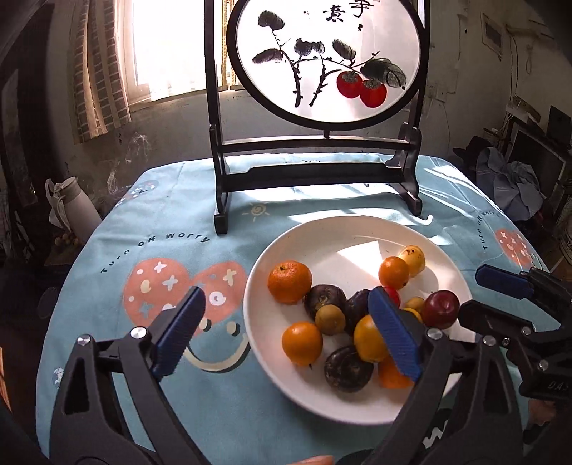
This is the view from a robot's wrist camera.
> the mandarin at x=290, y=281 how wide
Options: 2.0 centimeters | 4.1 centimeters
4.1 centimeters
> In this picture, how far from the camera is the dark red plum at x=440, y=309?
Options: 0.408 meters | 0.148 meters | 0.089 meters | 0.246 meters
0.148 meters
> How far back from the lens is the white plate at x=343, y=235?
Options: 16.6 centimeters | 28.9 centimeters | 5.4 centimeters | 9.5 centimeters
28.9 centimeters
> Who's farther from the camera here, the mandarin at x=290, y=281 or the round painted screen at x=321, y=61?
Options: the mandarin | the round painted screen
the round painted screen
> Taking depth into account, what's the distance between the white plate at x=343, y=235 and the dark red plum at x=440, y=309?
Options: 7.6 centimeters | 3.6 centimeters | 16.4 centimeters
16.4 centimeters
